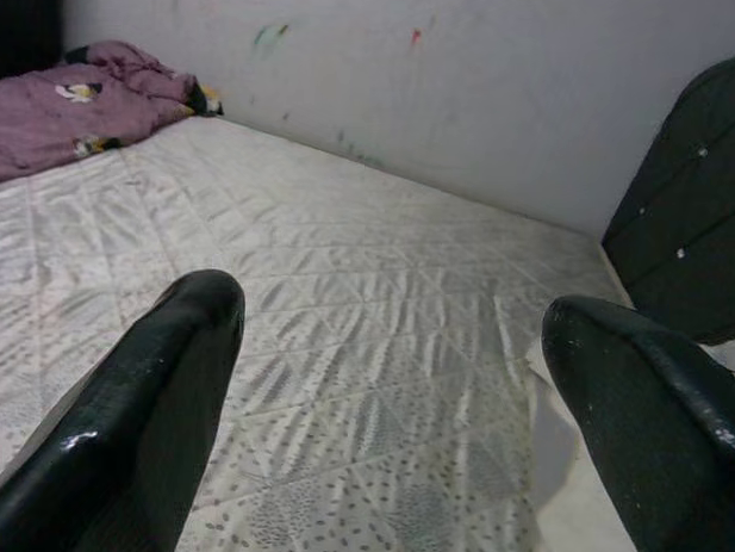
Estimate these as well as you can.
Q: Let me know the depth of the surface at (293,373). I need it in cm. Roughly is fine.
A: 65 cm.
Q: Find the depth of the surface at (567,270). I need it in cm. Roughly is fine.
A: 117 cm.
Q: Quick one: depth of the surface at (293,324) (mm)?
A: 736 mm.
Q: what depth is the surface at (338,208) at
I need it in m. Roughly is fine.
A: 1.14 m.
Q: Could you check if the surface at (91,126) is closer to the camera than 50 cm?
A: No.
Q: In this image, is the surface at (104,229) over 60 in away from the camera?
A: No.
